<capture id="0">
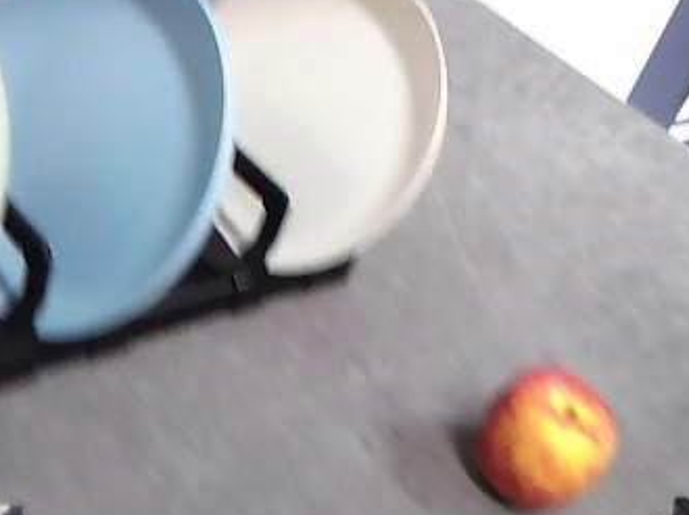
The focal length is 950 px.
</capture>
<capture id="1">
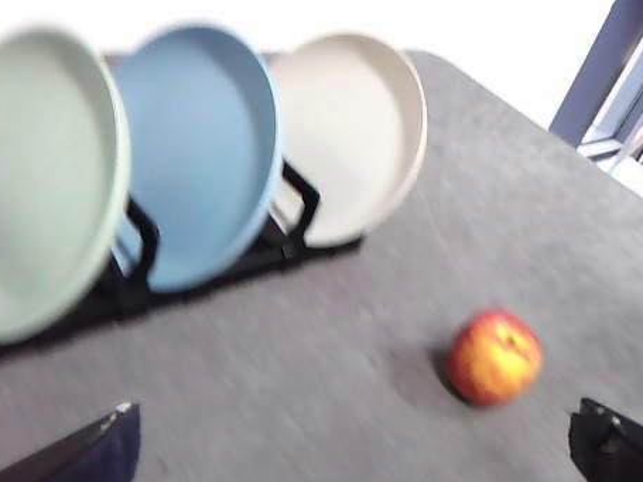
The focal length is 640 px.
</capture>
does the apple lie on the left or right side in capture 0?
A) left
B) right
B) right
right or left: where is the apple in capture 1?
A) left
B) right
B) right
